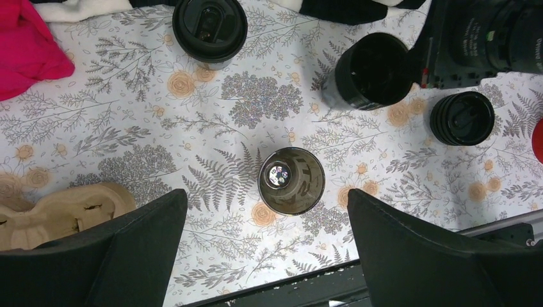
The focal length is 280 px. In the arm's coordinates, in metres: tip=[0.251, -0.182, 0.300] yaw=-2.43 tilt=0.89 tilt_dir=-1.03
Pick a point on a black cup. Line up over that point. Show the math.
Black cup: at (210, 20)
Where the gripper would land: (234, 168)
Offset right in the picture ≈ -0.035 m
Offset up in the picture ≈ 0.172 m
Picture right, in the arm's axes = (cos(yaw), sin(yaw)) = (cos(-2.43), sin(-2.43)) = (-0.757, -0.653)
Picture up, in the arm's axes = (-sin(yaw), cos(yaw)) = (0.653, -0.757)
Move = offset right × picture right + offset up × picture up = -0.035 × (-0.757, -0.653) + 0.172 × (0.653, -0.757) = (0.139, -0.107) m
New position = tip + move = (0.251, -0.182) + (0.139, -0.107) = (0.390, -0.289) m
Length of the move = √(0.139² + (-0.107)²) = 0.175 m
Lined up to begin with (within 0.02 m)? 0.175 ≥ 0.02, so no
